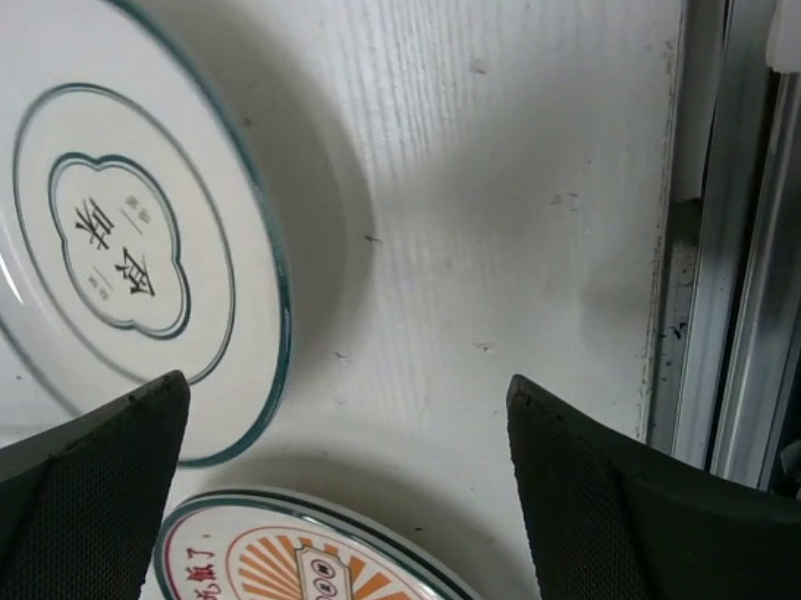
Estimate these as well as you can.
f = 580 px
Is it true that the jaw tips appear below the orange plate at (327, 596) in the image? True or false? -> false
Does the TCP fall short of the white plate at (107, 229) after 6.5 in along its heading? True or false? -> false
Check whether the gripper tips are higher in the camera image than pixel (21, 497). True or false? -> true
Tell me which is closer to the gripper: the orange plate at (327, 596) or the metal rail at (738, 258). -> the metal rail
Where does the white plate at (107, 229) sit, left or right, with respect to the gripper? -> left
